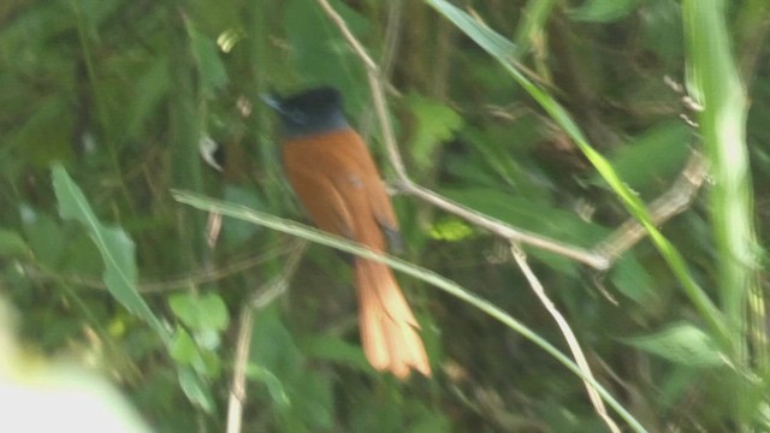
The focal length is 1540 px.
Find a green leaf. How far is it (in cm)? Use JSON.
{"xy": [107, 249], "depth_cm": 84.6}
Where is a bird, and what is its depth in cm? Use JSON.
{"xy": [353, 218], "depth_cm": 94.0}
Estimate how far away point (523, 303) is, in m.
1.16
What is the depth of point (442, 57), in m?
1.07
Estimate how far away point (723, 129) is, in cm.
74.8
